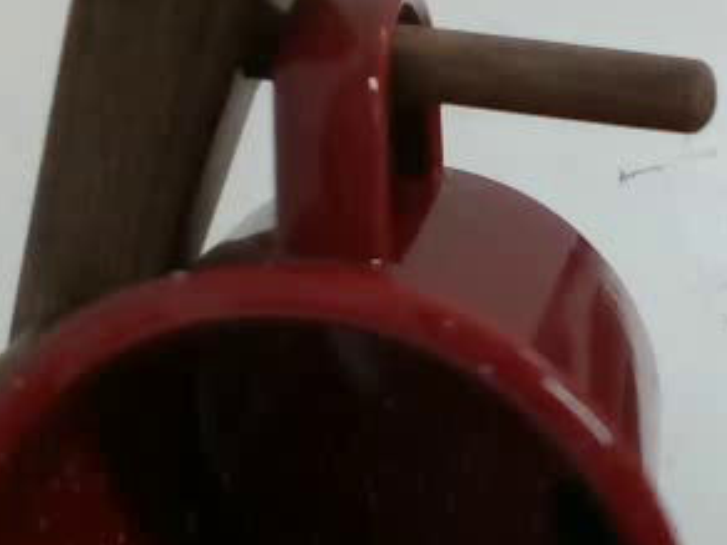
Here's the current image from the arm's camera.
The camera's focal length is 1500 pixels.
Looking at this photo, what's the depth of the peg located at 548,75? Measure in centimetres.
Approx. 19.2 centimetres

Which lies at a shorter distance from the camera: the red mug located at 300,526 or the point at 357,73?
The point at 357,73

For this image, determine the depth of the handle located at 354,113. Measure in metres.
Approx. 0.185 metres

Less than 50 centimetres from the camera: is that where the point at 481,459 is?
Yes

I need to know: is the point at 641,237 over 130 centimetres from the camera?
No

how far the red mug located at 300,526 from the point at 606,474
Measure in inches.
Approx. 3.7 inches

